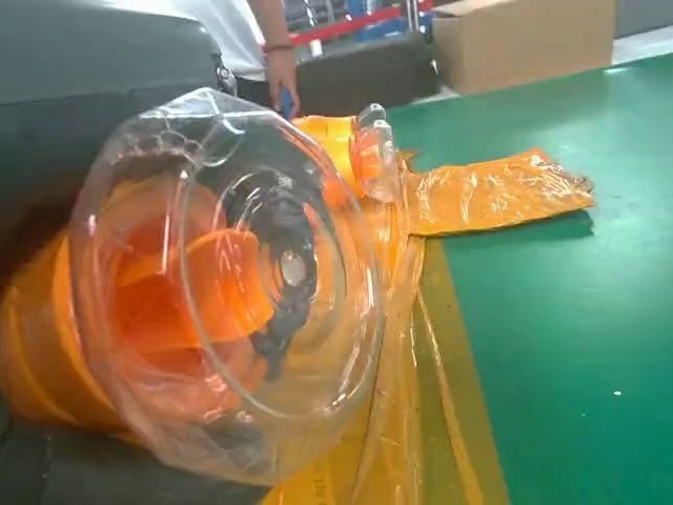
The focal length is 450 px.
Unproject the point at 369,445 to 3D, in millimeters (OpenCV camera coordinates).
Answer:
(12, 75, 175)

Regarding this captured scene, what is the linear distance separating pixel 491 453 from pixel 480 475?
0.01m

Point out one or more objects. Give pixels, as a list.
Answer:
- clear cap (237,283)

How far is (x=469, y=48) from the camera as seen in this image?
2.204 ft

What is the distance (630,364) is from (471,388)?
6.6 centimetres

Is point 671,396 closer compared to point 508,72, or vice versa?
point 671,396

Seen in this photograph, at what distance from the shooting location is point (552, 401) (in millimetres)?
187

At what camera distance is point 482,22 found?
2.146 feet

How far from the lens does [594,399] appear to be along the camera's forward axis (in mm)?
185

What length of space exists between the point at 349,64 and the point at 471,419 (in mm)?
671

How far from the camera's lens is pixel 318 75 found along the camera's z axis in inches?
29.40

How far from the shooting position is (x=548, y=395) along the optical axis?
190mm

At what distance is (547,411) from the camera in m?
0.18

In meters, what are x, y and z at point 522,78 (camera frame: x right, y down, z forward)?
(0.267, -0.253, 0.675)

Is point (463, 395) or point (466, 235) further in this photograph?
point (466, 235)

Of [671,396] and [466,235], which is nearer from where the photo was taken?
[671,396]

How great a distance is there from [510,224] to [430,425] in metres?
0.17

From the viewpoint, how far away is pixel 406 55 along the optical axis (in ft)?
2.42
